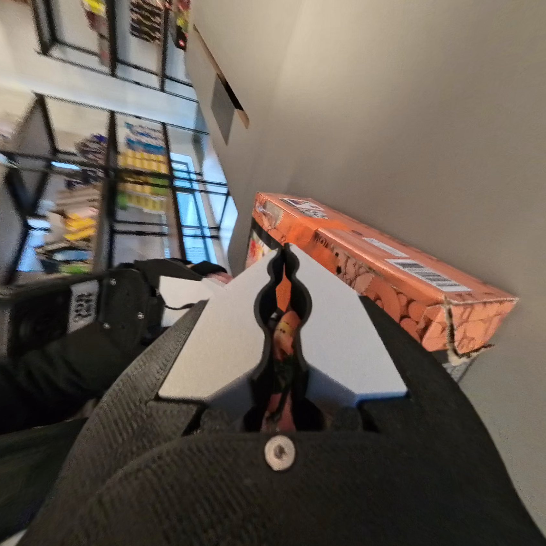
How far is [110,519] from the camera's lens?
4.4cm

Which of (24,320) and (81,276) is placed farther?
(81,276)

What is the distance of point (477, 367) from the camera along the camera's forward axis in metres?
0.136

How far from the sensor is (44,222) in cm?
243.2

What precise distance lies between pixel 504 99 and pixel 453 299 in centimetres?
11.1

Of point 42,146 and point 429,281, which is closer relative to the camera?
point 429,281

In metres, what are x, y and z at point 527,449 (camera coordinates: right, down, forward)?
(0.121, 0.083, 0.118)

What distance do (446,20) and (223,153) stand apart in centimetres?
64.2

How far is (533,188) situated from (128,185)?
116.97 inches

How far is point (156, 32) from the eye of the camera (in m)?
2.980

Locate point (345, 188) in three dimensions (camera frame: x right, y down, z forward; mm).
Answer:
(65, -75, 226)

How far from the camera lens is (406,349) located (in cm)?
7.4

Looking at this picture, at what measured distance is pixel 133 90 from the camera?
3739 mm

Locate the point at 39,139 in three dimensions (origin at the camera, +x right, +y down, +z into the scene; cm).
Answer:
(-229.1, -132.2, 266.3)

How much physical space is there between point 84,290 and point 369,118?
0.873ft

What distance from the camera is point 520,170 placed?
0.118 m

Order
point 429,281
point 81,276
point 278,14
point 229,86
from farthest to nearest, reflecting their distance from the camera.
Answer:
point 229,86 → point 278,14 → point 81,276 → point 429,281

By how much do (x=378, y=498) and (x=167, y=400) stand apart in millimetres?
49

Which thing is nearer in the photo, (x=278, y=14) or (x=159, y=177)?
(x=278, y=14)

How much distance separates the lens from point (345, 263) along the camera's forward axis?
0.445 ft

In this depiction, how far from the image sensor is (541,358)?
0.113 m

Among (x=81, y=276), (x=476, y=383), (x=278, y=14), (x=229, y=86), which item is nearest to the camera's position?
(x=476, y=383)

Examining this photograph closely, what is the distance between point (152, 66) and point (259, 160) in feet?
14.678
